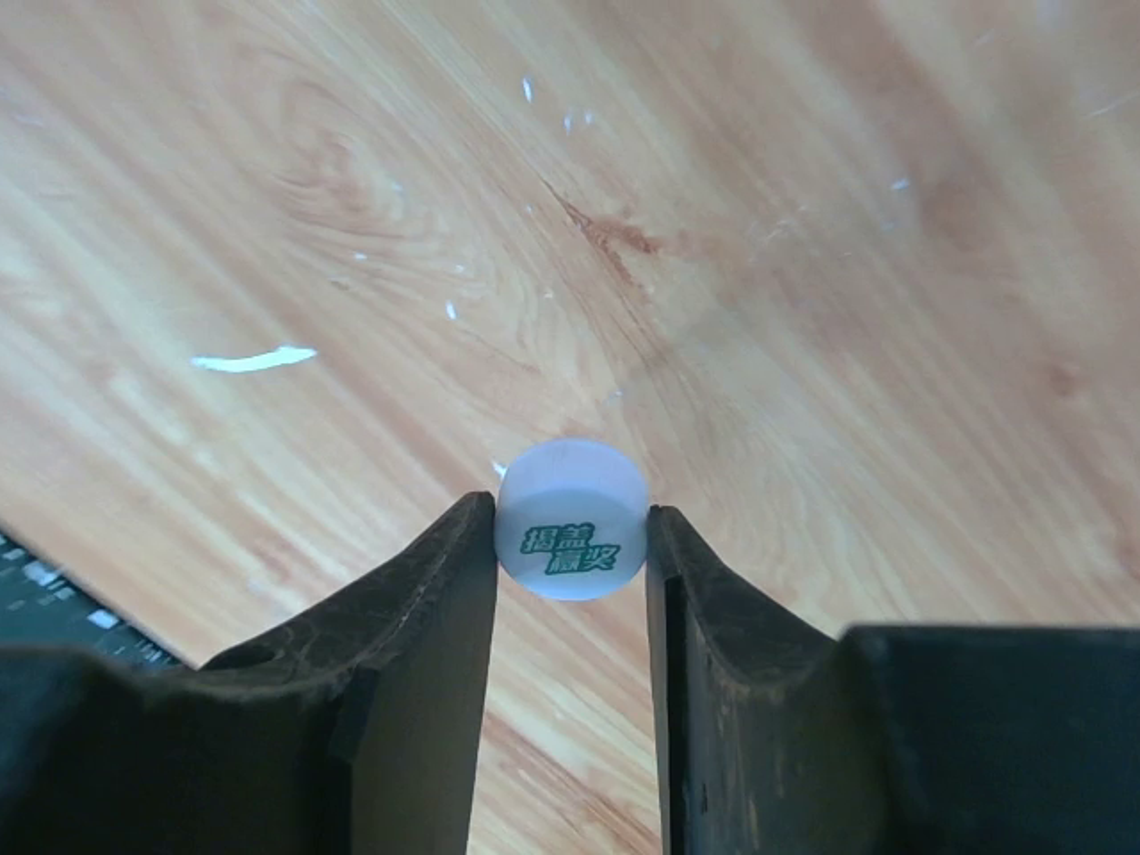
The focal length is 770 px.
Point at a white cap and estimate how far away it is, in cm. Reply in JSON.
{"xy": [574, 497], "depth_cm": 12.9}
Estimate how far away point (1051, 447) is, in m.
0.188
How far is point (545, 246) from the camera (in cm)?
17.7
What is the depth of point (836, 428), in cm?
19.1
